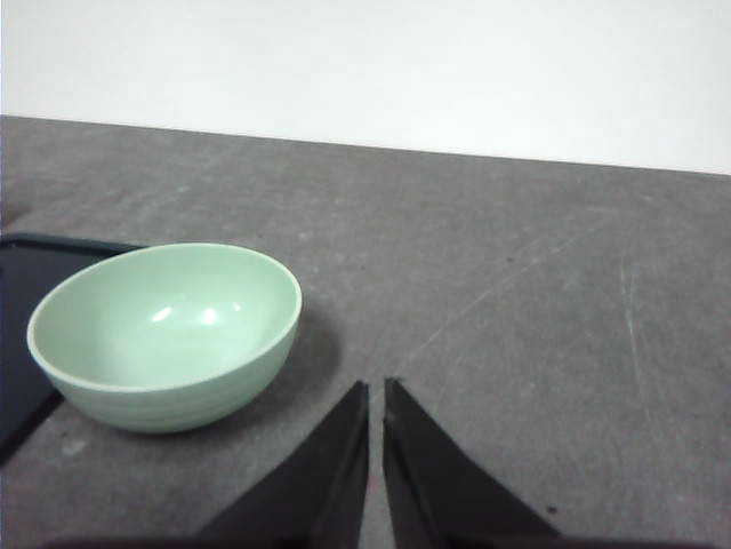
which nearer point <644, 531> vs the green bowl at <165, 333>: point <644, 531>
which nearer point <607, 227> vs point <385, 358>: point <385, 358>
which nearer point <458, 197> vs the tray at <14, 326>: the tray at <14, 326>
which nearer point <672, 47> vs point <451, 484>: point <451, 484>
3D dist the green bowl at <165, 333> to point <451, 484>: 31 centimetres
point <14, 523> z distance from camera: 23 centimetres
